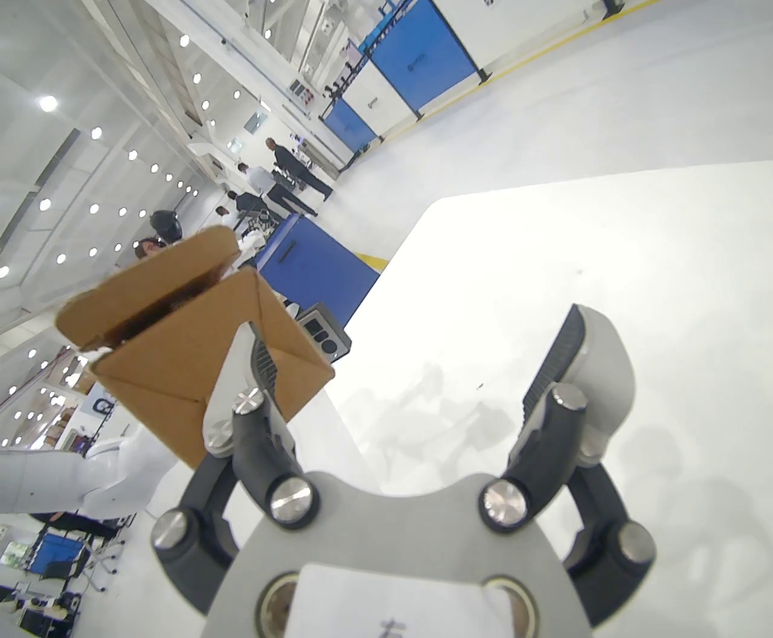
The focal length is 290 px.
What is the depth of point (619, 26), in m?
1.921
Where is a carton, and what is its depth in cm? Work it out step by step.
Position in the image: (167, 318)
Endpoints: (121, 403), (273, 291)
Span in pixels = sqrt((273 - 121)^2 + (403 - 291)^2) = 189 px
Real span: about 8.8 cm
Depth = focal length * real span / span in pixels = 290 * 8.8 / 189 = 13.5 cm
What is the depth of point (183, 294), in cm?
13.9
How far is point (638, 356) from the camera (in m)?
0.291
